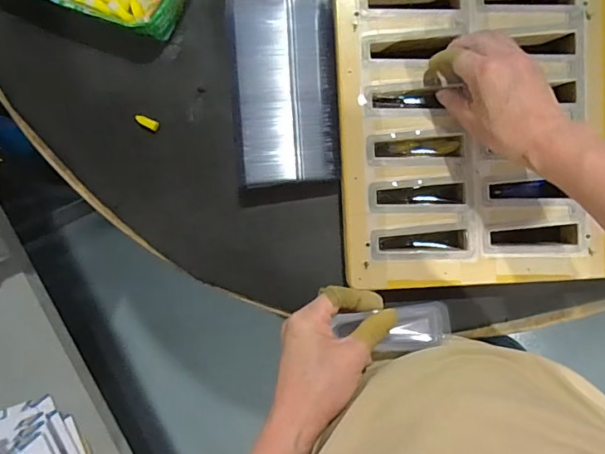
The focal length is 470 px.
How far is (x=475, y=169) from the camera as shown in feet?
1.559

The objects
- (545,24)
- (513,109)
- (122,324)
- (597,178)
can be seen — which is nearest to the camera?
(597,178)

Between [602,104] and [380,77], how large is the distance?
23.2 cm

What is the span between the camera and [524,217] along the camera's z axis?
1.573ft

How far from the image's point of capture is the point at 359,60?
47.2 centimetres

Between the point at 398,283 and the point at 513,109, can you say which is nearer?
the point at 513,109

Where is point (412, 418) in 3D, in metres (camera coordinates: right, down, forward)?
(0.076, 0.131, 0.311)

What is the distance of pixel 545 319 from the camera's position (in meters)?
0.532

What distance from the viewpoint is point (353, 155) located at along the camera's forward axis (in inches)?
18.88

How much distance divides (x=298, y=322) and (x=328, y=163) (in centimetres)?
18.8

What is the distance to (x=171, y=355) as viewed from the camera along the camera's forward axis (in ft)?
4.461

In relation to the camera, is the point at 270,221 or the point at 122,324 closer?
the point at 270,221

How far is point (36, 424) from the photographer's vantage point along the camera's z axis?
51.0 cm

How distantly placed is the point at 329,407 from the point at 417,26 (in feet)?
1.219

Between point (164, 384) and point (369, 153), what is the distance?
3.699 feet

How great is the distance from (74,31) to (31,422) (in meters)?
0.416

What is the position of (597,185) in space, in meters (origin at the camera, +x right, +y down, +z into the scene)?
(0.226, -0.031, 0.343)

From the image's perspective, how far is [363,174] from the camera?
480 mm

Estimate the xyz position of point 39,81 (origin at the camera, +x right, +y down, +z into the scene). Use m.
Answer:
(-0.275, -0.152, 0.510)

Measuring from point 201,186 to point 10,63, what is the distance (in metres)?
0.232

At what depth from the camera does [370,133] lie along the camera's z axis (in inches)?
18.73

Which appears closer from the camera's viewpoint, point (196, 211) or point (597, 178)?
point (597, 178)

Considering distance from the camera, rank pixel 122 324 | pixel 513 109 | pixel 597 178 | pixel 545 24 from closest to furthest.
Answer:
pixel 597 178, pixel 513 109, pixel 545 24, pixel 122 324
